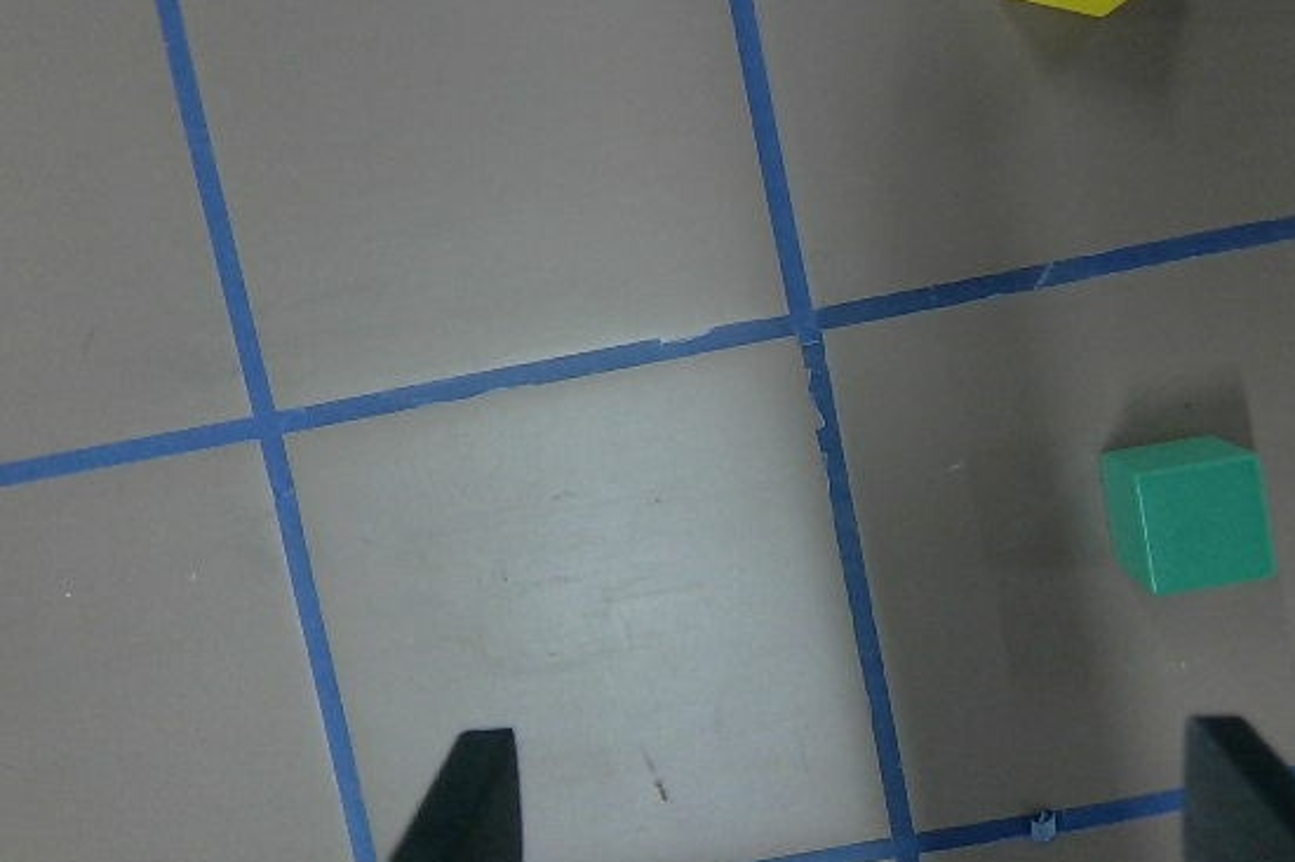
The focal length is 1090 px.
| the green cube breadth | 6.2 centimetres |
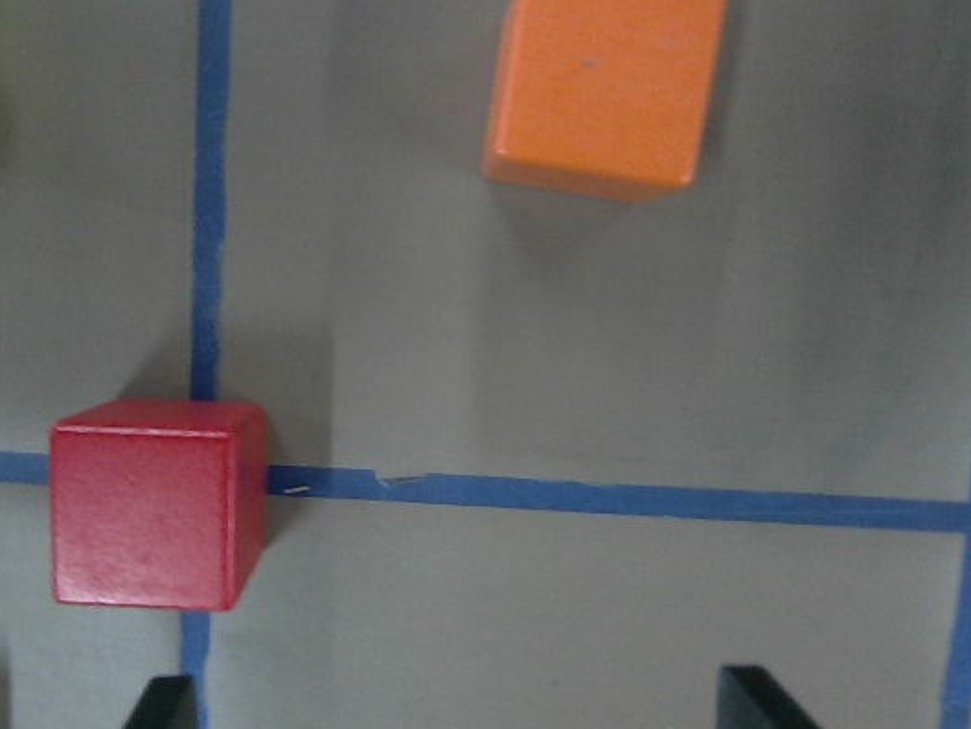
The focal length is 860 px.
| the red block breadth | 5.9 centimetres |
